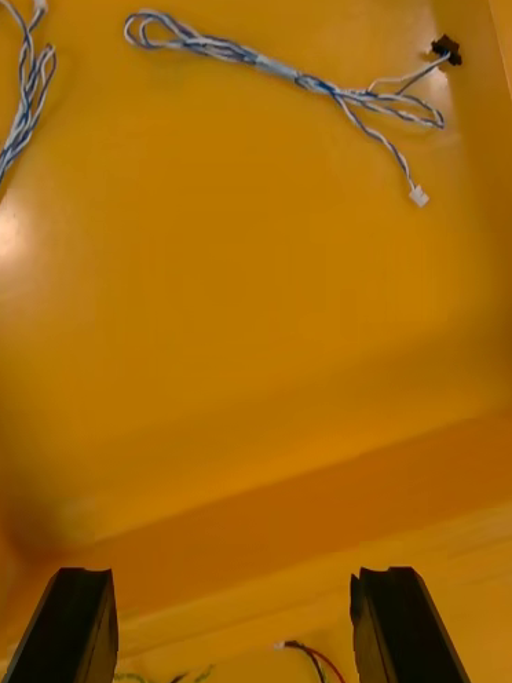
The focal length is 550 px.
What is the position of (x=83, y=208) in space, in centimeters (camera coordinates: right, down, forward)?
(-8.0, -6.1, 24.5)

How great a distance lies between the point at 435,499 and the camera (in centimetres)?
23.2

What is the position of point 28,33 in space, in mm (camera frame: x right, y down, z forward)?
(-99, -133, 225)

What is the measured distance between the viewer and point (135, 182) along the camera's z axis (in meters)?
0.24

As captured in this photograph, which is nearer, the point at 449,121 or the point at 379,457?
the point at 449,121

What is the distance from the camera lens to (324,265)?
10.04 inches

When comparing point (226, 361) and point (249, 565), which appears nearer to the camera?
point (249, 565)

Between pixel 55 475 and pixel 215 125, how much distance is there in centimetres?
18.7

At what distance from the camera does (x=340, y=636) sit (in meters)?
0.30

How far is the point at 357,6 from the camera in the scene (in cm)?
23.1

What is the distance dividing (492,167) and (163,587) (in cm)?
23.7

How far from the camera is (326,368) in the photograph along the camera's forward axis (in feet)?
0.87

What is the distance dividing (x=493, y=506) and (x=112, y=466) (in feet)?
0.57

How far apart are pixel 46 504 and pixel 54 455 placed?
0.091 feet

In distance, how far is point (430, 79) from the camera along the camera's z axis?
238 millimetres

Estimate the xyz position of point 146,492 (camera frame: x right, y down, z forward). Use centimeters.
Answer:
(-5.6, 7.6, 27.7)

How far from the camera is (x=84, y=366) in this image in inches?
10.30

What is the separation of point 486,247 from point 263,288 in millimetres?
106

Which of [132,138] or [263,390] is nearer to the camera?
[132,138]

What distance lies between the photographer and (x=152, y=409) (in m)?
0.27
